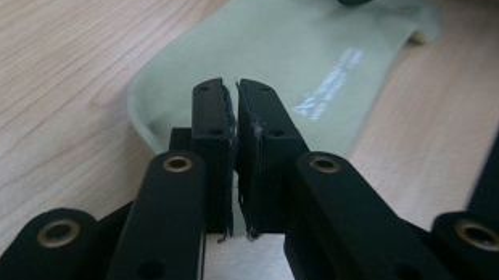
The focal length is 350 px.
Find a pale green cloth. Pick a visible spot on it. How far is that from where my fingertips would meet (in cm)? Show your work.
Where the fingertips would meet: at (227, 121), depth: about 11.4 cm
Pale green cloth: at (301, 44), depth: about 15.7 cm
Ahead = object depth - fingertip depth = 15.7 - 11.4 = 4.3 cm
Right of the fingertips: about 3.7 cm
Down from the fingertips: about -3.2 cm
Total distance = sqrt(ahead^2 + right^2 + down^2) = sqrt(4.3^2 + 3.7^2 + (-3.2)^2) = 6.5 cm
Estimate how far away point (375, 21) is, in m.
0.170
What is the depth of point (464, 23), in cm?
19.1
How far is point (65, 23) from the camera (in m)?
0.141
